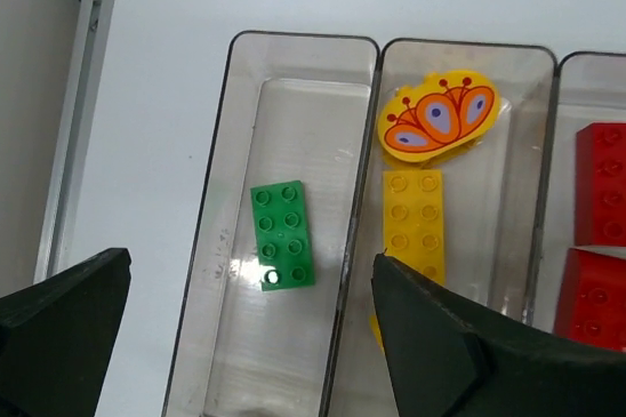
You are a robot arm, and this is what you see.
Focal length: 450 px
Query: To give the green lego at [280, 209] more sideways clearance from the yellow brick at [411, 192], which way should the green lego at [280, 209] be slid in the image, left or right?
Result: Left.
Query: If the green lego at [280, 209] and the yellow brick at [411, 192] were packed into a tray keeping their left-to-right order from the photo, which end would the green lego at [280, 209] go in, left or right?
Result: Left.
